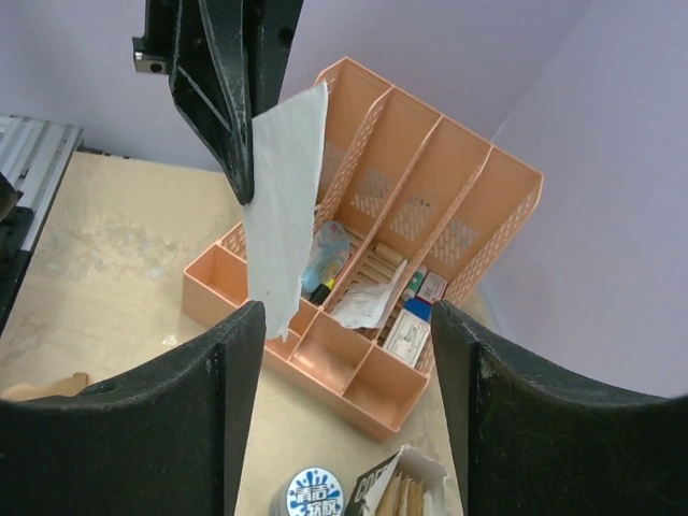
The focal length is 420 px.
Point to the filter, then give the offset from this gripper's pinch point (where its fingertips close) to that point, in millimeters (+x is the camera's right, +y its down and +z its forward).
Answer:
(285,204), offset (-26, -40, 22)

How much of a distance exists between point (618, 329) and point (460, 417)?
569mm

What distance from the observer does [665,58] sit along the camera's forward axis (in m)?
0.55

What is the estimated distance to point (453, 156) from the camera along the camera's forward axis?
60.7 centimetres

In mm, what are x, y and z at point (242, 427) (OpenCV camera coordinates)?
(-31, 46, 119)

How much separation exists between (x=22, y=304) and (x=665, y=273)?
0.79 meters

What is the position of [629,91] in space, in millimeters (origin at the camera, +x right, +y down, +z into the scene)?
(393, -243, 589)

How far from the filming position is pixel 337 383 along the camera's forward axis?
0.55 meters

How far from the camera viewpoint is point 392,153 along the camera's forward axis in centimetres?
64.8

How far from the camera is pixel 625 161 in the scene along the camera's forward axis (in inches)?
23.06

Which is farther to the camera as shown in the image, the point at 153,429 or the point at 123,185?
the point at 123,185

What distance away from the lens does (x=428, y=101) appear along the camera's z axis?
0.76 metres

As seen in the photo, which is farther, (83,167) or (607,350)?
(83,167)

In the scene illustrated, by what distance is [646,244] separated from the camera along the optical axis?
547mm

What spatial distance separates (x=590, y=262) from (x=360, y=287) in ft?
1.13

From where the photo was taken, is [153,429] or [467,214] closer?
[153,429]

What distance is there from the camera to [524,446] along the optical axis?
0.07m

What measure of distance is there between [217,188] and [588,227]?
1.981ft
